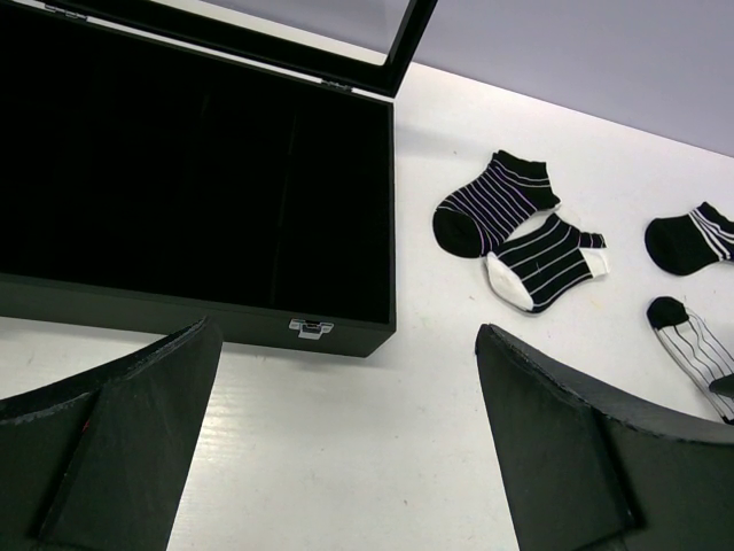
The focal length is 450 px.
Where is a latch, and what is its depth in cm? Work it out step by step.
Position in the image: (310, 330)
Endpoints: (289, 327), (329, 332)
Apparent span = sqrt((329 - 289)^2 + (332 - 327)^2) = 40 px
Real span: about 3.0 cm
Depth = focal length * real span / apparent span = 450 * 3.0 / 40 = 33.8 cm
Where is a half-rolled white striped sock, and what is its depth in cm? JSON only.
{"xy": [696, 350], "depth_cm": 53.7}
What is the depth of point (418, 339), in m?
0.429
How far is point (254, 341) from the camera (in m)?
0.369
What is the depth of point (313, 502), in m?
0.342
